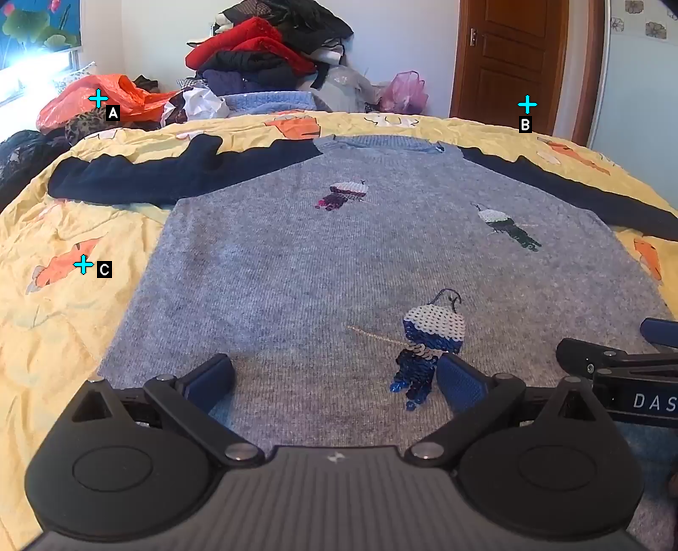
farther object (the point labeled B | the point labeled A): The point labeled B
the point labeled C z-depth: 0.20m
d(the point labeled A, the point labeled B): 2.61m
